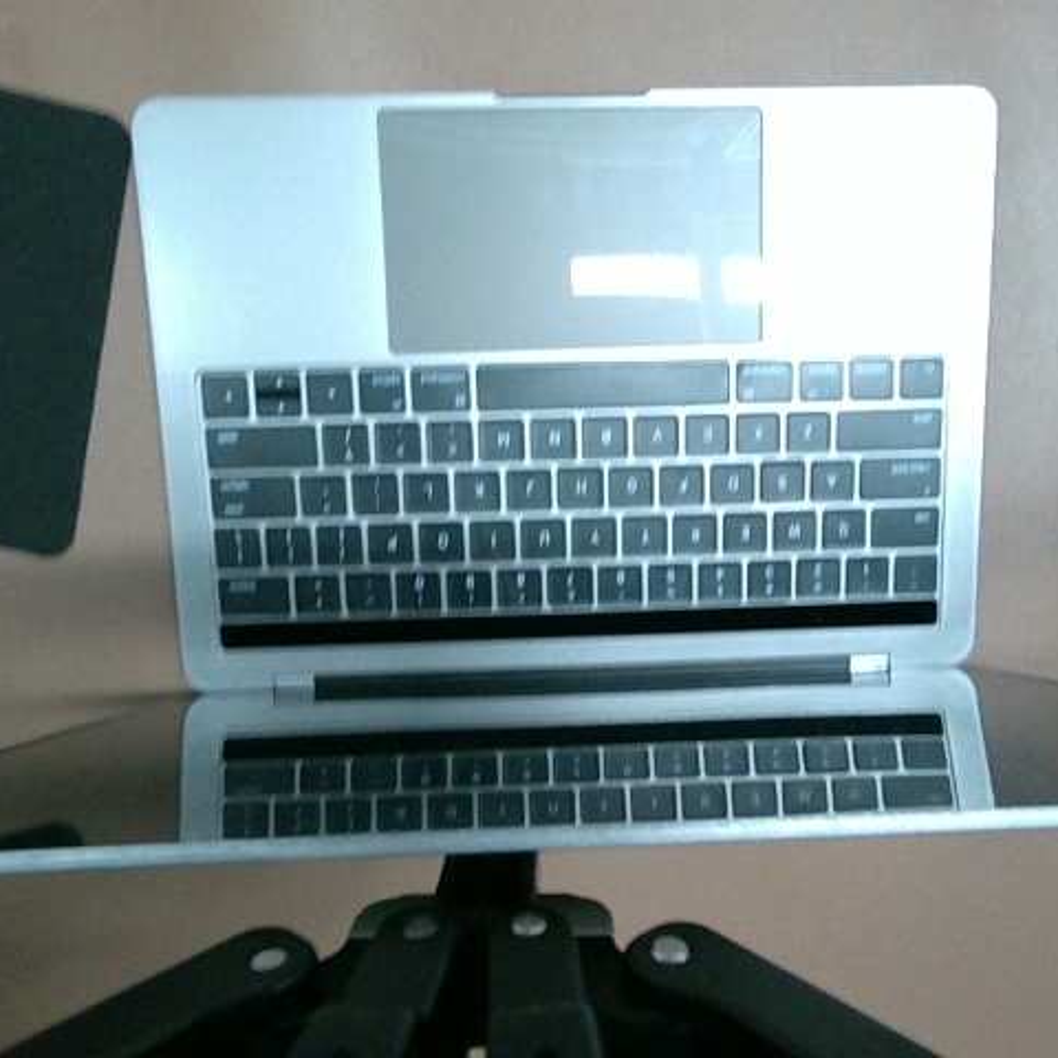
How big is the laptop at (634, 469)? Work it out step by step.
True size ≈ 30.3 cm
Opposite edges: (166, 477), (980, 464)
Size in pixels = √((980 − 166)² + (477 − 464)²) = 814 px
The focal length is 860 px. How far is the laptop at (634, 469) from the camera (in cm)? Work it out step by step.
Depth = focal length × true size ÷ size in pixels = 860 × 30.3 ÷ 814 = 32.0 cm
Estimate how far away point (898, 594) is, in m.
0.327
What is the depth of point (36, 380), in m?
0.309
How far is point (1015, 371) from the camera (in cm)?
31.9
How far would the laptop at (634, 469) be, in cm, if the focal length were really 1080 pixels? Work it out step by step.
Depth = focal length × true size ÷ size in pixels = 1080 × 30.3 ÷ 814 = 40.2 cm
